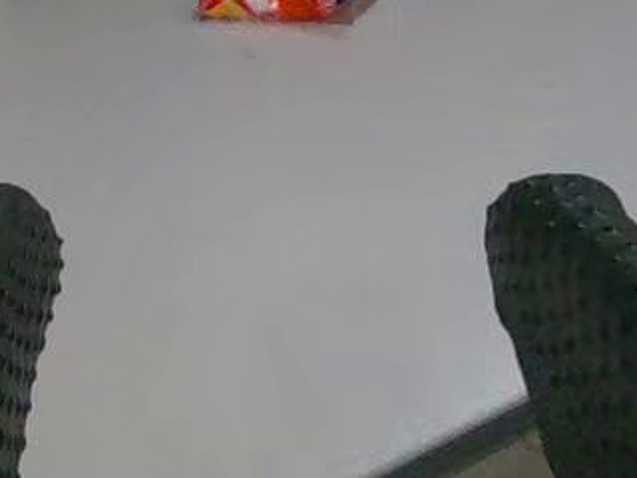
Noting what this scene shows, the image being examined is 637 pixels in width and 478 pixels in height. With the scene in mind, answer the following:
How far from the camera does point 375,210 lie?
310mm

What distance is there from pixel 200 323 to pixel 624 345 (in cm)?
19.4

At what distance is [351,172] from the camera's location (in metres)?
0.336

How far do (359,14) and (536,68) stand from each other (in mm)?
132

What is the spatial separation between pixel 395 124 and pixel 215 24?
0.185m

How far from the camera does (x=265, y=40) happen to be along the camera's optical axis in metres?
0.470

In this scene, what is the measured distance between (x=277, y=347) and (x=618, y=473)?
0.570 feet

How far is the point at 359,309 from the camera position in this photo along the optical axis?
0.859 ft

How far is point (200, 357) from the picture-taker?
24.8 cm

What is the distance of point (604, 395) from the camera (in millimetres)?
82

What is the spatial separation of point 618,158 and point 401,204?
0.301ft

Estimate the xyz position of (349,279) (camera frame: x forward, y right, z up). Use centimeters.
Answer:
(27.5, 0.9, -1.3)

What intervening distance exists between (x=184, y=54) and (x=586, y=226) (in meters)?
0.408

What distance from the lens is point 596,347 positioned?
0.083 m

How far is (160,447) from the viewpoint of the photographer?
0.722 feet

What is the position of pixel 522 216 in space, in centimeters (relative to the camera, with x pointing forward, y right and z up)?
(9.7, 2.3, 0.3)

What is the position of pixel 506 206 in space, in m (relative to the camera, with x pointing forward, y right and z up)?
(0.100, 0.022, 0.004)

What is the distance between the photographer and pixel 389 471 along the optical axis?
212 mm
